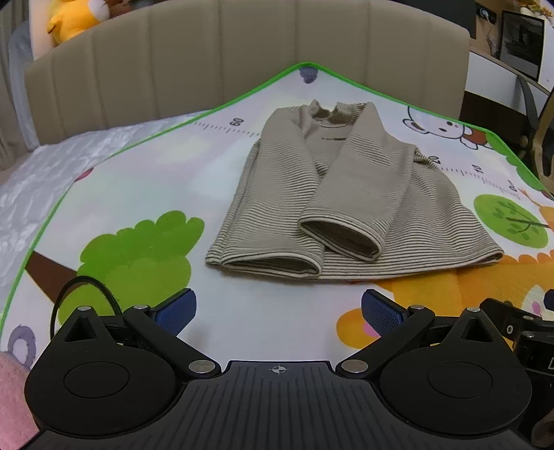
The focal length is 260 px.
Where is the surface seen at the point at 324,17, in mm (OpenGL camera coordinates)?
(115, 512, -462)

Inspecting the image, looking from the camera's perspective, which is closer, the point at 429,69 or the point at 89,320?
the point at 89,320

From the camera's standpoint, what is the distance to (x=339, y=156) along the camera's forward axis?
1.094 ft

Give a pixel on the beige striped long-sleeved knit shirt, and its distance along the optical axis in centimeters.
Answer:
[346,194], 26.3 centimeters

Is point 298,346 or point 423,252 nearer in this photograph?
point 298,346

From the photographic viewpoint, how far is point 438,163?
39.4 centimetres

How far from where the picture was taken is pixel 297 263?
0.219m

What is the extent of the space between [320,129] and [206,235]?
29.1 centimetres

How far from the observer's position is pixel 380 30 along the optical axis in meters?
0.471

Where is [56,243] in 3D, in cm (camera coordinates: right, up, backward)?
(-29.1, -1.8, -25.0)

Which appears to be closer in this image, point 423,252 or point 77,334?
point 77,334

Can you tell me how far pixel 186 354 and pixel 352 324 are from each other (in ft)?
0.523

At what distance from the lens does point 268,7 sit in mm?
446

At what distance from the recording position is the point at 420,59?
508 mm

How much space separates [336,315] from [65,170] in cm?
59.5

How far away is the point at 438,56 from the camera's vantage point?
49.4cm

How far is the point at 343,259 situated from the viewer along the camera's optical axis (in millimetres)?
229

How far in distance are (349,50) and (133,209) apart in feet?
1.956
